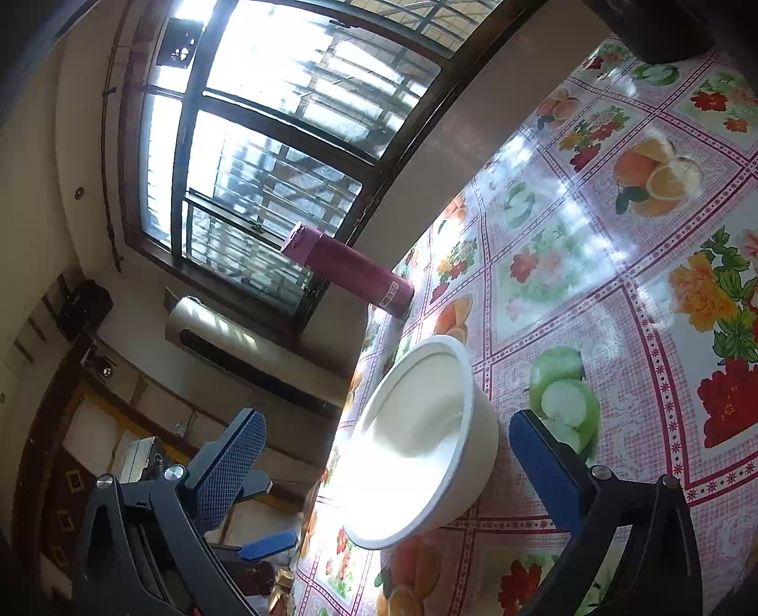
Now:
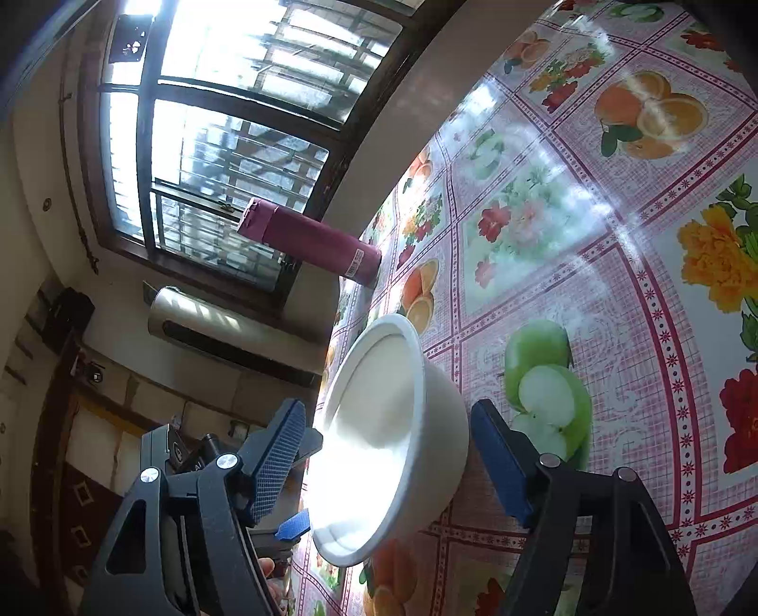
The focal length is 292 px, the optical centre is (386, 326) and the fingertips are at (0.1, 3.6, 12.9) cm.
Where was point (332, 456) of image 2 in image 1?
[365, 462]
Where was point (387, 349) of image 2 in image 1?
[429, 367]
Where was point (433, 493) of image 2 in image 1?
[466, 493]
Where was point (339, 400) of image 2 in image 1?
[377, 411]
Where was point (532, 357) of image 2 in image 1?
[552, 374]
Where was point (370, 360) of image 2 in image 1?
[411, 376]
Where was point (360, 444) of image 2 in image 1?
[392, 452]
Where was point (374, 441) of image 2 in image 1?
[405, 451]
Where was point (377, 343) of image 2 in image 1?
[420, 361]
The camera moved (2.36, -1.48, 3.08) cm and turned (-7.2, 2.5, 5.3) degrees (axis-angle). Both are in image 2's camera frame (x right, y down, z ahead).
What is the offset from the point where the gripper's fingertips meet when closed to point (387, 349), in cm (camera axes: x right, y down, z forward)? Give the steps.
Same point in image 1: (429, 367)
Lens distortion: small
With the camera's turn undone = (429, 367) rotated by (7.2, -2.5, -5.3) degrees = (418, 326)
Parallax in x = 418 - 387 = 31 px
Pixels from centre = 418 - 386 = 32 px
Depth = (focal length * move right - pixels from centre * move ahead) / parallax = (292 * 2.36 - 32 * 3.08) / 31 = (689.12 - 98.56) / 31 = 590.56 / 31 = 19.1 cm
Right of the camera = (x - centre x) * depth / focal length = (387 - 386) * 19.1 / 292 = 0.1 cm
Down from the camera = (y - centre y) * depth / focal length = (349 - 326) * 19.1 / 292 = 1.5 cm
From the fingertips = (right, down, depth) - fingertips = (0.1, 1.5, 19.1) - (0.1, 3.6, 12.9) = (0.0, -2.1, 6.2) cm
Between the fingers? no
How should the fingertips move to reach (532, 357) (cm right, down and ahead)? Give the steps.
Same point in image 1: (552, 374)
Lens distortion: large, but it has little effect on this depth
With the camera's turn undone = (552, 374) rotated by (7.2, -2.5, -5.3) degrees = (536, 322)
Parallax in y = 322 - 357 = -35 px
Pixels from centre = 322 - 326 = -4 px
Depth = (focal length * move down - pixels from centre * move ahead) / parallax = (292 * (-1.48) - (-4) * 3.08) / (-35) = (-432.16 - (-12.32)) / (-35) = -419.84 / (-35) = 12.0 cm
Right of the camera ≈ 6.6 cm
Down from the camera ≈ 1.4 cm
From the fingertips = (right, down, depth) - fingertips = (6.6, 1.4, 12.0) - (0.1, 3.6, 12.9) = (6.5, -2.2, -0.9) cm
Between the fingers? no
